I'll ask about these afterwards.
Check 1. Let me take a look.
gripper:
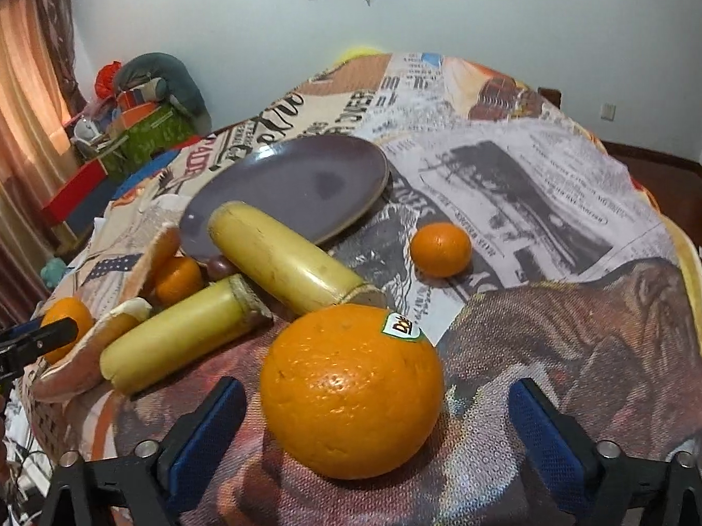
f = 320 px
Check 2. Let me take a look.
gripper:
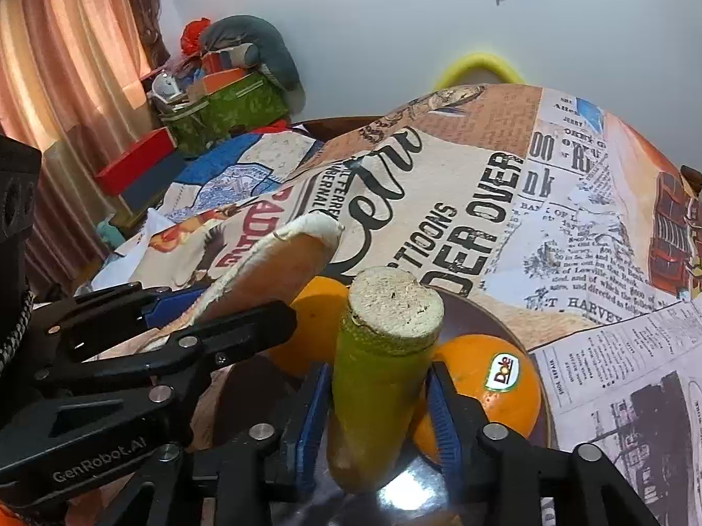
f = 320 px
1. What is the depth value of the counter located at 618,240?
9.1 in
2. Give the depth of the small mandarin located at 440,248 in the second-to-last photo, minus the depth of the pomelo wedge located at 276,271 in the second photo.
2.0 in
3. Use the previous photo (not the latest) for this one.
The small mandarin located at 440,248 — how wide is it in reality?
1.3 in
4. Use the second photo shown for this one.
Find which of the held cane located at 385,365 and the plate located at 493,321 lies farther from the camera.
the plate
